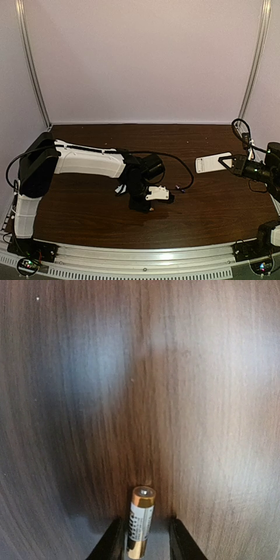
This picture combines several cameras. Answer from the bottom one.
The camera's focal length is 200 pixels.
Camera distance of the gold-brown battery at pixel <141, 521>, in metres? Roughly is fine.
0.08 m

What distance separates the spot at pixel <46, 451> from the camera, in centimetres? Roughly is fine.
9 cm

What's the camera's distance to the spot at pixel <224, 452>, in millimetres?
83 mm

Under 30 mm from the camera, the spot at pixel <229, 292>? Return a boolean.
false

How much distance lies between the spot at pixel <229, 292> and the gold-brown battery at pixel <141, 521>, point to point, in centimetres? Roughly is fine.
11 cm

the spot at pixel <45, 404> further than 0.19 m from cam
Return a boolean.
false

